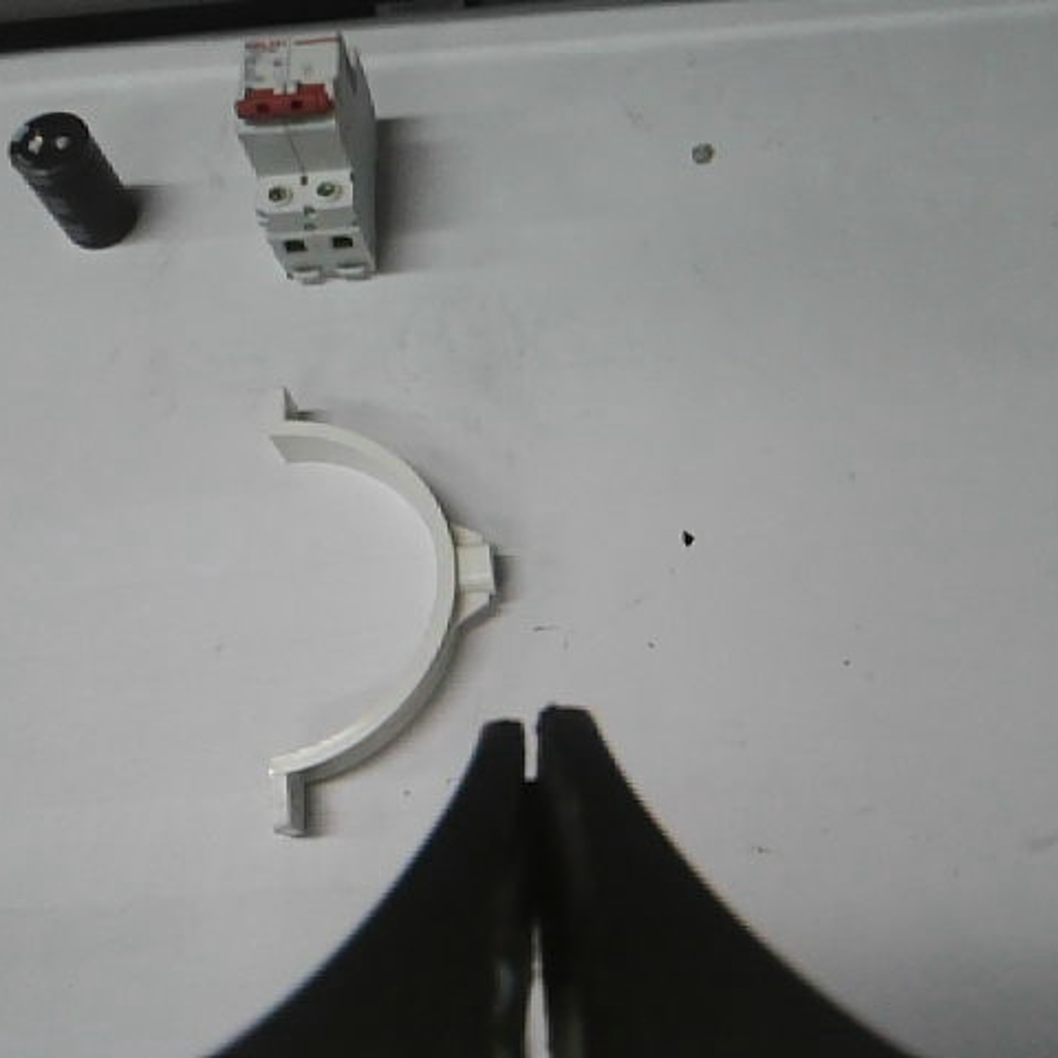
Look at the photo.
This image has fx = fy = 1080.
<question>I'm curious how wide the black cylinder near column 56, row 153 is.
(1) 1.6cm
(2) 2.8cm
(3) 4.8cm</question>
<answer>2</answer>
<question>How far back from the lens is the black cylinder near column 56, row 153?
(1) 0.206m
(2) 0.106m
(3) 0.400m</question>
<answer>3</answer>
